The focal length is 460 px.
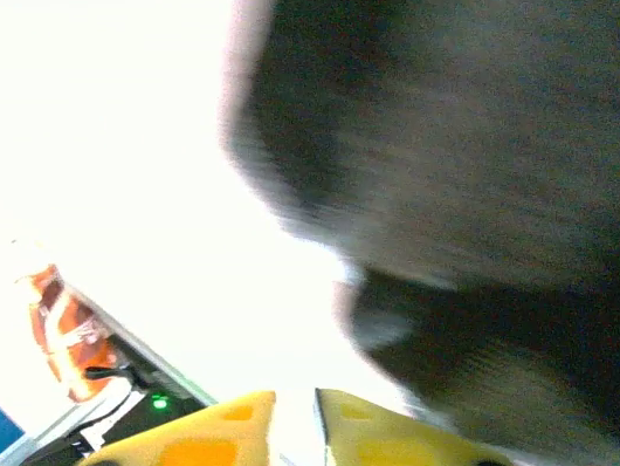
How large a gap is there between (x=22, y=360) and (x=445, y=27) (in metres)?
0.693

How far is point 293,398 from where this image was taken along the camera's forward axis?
21.7cm

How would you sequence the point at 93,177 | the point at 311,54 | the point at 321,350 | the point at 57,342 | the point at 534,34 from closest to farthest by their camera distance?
the point at 534,34, the point at 311,54, the point at 321,350, the point at 93,177, the point at 57,342

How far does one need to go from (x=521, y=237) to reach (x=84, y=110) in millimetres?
176

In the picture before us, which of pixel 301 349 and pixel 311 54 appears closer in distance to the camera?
pixel 311 54

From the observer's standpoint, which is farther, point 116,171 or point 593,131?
point 116,171

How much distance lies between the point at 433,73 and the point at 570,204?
0.030 m

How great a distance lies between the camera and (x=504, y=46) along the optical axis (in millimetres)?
67

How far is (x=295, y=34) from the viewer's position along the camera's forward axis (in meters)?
0.093

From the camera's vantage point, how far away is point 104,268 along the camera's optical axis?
309 millimetres

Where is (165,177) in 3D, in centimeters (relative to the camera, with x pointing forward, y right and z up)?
(17.3, -5.5, 2.1)

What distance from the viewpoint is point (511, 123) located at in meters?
0.072

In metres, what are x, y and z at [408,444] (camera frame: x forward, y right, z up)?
(0.070, 0.015, -0.033)

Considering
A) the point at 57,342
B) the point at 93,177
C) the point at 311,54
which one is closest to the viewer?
the point at 311,54

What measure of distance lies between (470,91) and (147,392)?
1.279 ft

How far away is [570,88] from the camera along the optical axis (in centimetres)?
6.5

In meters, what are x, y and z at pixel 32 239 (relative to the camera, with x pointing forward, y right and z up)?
(0.415, -0.259, -0.006)

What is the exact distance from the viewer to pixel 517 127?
0.235 ft

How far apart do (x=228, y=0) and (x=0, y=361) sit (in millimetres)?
640

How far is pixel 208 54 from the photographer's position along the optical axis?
0.118m

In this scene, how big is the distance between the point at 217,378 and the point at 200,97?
20.3 cm

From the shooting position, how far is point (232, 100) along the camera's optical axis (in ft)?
0.391
